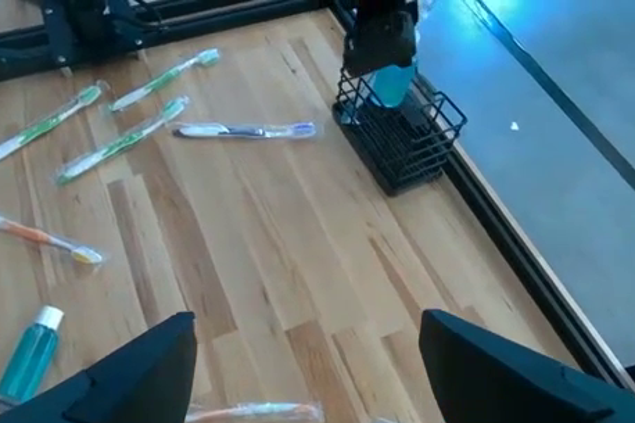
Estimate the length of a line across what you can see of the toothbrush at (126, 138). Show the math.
Real span ≈ 20.4 cm
Opposite edges: (56, 182), (188, 100)
Apparent span = sqrt((188 - 56)^2 + (182 - 100)^2) = 155 px
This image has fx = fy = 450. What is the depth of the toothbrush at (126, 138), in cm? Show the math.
Depth = focal length * real span / apparent span = 450 * 20.4 / 155 = 59.2 cm
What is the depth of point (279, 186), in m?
0.561
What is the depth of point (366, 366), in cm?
46.1
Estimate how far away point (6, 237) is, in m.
0.511
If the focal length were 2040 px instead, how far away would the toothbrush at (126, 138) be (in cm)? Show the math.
Depth = focal length * real span / apparent span = 2040 * 20.4 / 155 = 268.5 cm
